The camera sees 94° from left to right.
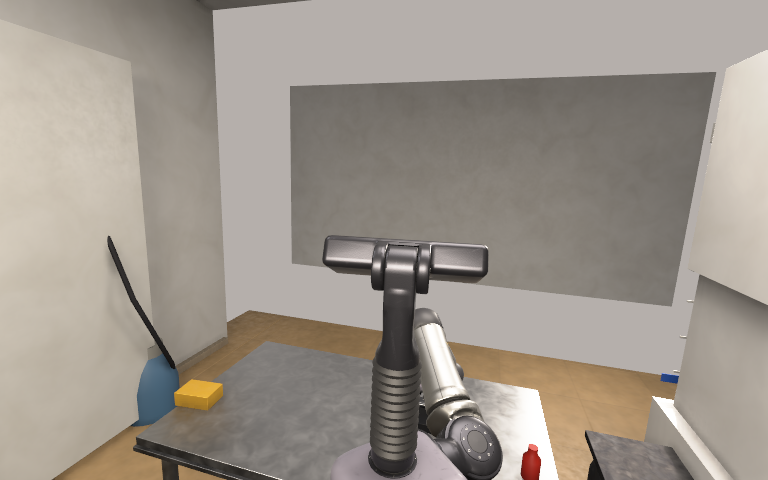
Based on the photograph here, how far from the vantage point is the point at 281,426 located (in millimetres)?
1192

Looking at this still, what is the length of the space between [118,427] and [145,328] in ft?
1.968

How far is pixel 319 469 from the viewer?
1026mm

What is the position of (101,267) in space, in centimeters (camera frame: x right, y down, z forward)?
(-160.2, 15.6, 203.3)

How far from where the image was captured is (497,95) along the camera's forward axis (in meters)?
5.225

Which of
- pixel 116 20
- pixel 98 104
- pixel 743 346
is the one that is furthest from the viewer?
pixel 116 20

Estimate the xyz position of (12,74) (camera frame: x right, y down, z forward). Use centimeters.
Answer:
(-164.6, -73.3, 158.9)

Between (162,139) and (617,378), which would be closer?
(162,139)

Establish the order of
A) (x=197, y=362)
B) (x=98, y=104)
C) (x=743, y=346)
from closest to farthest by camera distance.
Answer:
(x=743, y=346) → (x=98, y=104) → (x=197, y=362)

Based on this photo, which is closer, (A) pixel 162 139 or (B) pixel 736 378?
(B) pixel 736 378

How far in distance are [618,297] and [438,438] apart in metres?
5.733

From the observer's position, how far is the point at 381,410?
0.468m

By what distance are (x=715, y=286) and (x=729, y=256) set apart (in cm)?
21.8

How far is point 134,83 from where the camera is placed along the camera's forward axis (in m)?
2.438

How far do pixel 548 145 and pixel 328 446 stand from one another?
5167 mm

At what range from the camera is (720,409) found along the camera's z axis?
4.249 feet

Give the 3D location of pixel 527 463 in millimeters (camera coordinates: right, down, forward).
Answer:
(401, 625, 1003)

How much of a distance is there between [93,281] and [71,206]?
0.428m

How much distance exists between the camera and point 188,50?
9.312ft

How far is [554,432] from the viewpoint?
2.442 meters

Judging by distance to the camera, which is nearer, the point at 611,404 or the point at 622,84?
the point at 611,404

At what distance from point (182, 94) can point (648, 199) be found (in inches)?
222.41

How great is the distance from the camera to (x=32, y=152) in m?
1.682
